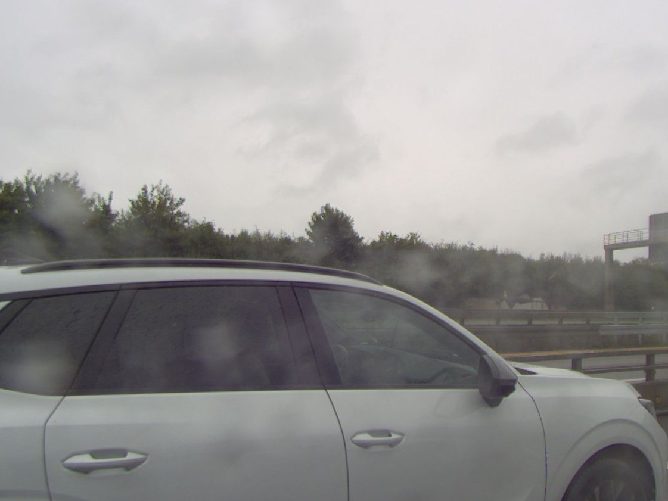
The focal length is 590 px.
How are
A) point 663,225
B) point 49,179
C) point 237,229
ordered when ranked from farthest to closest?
point 663,225, point 237,229, point 49,179

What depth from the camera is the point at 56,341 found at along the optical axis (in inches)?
74.6

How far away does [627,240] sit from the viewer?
53.9 m

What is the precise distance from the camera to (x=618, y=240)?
54751 mm

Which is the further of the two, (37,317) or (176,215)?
(176,215)

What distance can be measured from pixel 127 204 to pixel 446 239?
2823 cm

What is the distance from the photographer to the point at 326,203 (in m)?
45.2

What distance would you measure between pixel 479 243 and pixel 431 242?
10068mm

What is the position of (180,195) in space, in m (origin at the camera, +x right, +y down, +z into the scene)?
(-10.18, -3.51, 39.47)

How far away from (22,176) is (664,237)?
50.2m

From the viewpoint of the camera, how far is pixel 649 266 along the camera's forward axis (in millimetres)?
63388

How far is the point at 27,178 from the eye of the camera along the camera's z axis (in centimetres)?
3473

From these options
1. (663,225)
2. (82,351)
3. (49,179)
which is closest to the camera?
(82,351)

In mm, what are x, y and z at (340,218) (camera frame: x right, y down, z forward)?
(498, -2274, 45123)

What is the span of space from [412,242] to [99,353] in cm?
4624

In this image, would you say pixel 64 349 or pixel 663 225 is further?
pixel 663 225

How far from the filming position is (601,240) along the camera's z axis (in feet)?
184

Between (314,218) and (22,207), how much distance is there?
19.9 meters

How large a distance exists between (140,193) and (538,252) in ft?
122

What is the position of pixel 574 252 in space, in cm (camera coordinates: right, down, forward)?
(2421, 27, 5870)

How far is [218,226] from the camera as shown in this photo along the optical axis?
45767mm

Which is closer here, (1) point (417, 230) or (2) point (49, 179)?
(2) point (49, 179)

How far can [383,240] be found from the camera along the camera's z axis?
1807 inches
